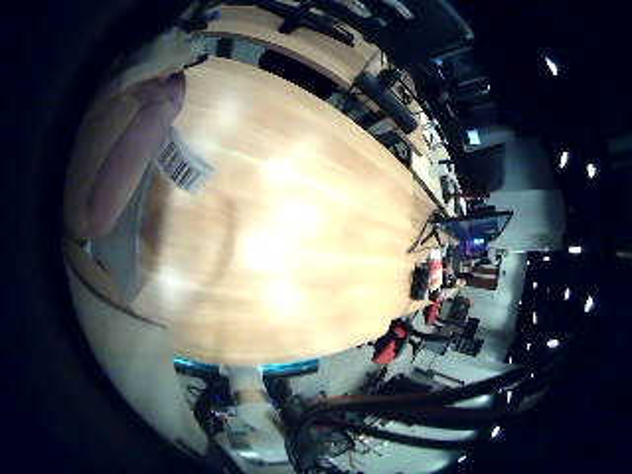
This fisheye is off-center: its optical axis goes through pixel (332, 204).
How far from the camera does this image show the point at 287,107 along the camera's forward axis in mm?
312

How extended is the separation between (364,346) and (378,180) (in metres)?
1.709

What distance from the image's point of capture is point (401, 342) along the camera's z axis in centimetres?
82.9

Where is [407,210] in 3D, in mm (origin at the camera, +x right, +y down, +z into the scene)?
(332, -30, 589)

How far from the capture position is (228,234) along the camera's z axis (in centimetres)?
24.3

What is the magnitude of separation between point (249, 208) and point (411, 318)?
2.711 meters

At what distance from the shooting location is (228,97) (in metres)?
0.230

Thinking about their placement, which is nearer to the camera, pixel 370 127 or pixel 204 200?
pixel 204 200

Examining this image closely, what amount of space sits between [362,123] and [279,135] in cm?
82.1

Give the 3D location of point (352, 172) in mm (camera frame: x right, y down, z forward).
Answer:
(65, -130, 419)

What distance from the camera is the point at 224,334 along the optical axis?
21.3cm

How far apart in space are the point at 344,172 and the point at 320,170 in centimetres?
7.7

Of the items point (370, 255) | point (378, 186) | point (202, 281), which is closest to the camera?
point (202, 281)

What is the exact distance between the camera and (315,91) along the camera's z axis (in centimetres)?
69.7

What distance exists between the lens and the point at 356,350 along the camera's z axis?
1214 mm

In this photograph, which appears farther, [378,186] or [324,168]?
[378,186]

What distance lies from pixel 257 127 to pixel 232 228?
8.72 inches

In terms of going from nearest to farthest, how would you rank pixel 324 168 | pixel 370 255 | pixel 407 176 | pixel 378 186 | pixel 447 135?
1. pixel 324 168
2. pixel 370 255
3. pixel 378 186
4. pixel 407 176
5. pixel 447 135

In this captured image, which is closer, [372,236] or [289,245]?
[289,245]

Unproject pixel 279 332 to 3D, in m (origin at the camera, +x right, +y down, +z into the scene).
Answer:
(-0.119, 0.271, 0.281)

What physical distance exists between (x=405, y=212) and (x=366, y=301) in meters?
0.382

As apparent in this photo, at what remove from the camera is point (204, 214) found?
22.0 centimetres

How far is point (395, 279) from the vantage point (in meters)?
0.529
